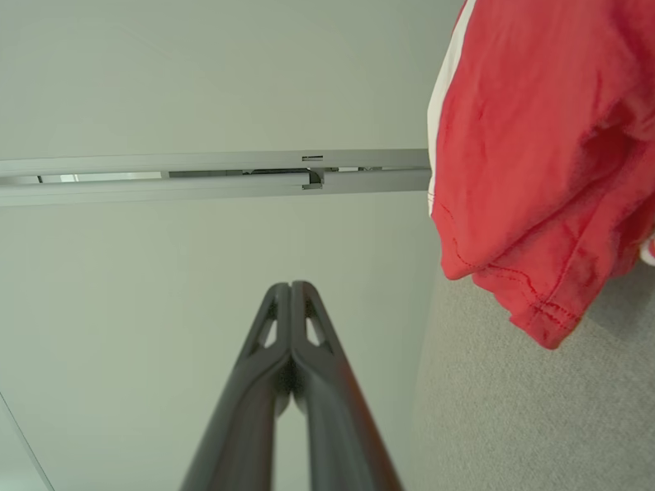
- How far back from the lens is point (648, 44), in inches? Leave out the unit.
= 4.4
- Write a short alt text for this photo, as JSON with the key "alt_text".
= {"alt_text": "A gripper's jaws in front of pale panels, with a red and white garment lying on a grey surface at the right."}
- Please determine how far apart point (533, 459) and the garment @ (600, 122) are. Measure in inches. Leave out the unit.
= 7.2
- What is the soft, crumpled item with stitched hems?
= A piece of clothing
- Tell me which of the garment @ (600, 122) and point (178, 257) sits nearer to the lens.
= garment @ (600, 122)
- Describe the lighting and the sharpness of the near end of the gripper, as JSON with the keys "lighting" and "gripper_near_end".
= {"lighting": "soft and even", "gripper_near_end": "blurry"}
